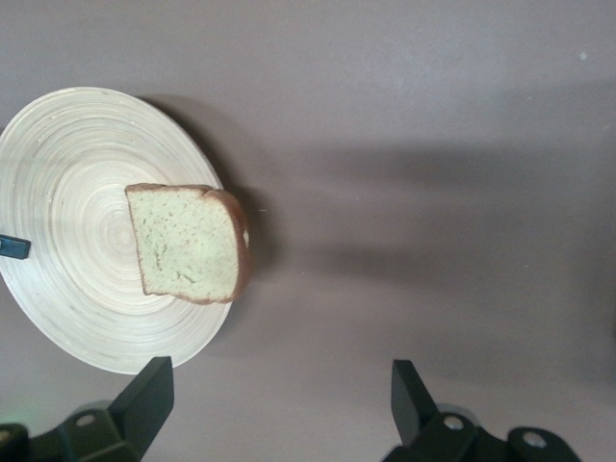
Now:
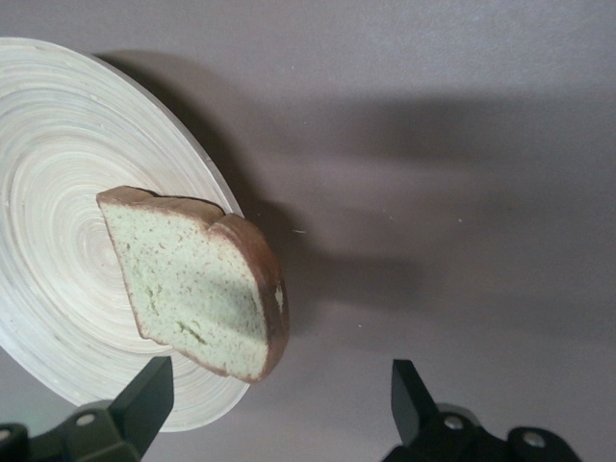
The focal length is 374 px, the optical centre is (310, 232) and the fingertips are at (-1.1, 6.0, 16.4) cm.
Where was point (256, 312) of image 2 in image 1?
[232, 246]
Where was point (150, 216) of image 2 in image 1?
[165, 194]
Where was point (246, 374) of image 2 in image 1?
[224, 296]
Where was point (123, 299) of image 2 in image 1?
[131, 271]
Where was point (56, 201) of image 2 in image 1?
[88, 198]
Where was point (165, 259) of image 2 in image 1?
[172, 223]
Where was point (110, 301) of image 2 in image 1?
[119, 274]
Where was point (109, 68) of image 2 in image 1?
[148, 104]
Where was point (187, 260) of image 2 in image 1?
[188, 220]
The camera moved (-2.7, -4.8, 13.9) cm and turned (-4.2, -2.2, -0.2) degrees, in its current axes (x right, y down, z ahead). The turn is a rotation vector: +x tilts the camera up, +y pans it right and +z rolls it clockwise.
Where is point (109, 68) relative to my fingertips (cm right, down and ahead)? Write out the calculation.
Same point in image 1: (148, 104)
Lens distortion: small
Corrected for the turn = (148, 104) rotated by (4.2, 2.2, 0.2) degrees = (161, 74)
Shift in x = 161 - 109 = 52 px
Pixels from centre = 161 - 310 = -149 px
Depth = (focal length * move right - pixels from centre * move ahead) / shift = (374 * (-2.7) - (-149) * 13.9) / 52 = (-1009.8 - (-2071.1)) / 52 = 1061.3 / 52 = 20.4 cm
Right of the camera: about -11.1 cm
Down from the camera: about -9.1 cm
From the fingertips = (right, down, depth) - fingertips = (-11.1, -9.1, 20.4) - (-1.1, 6.0, 16.4) = (-10.0, -15.1, 4.0) cm
Between the fingers? no
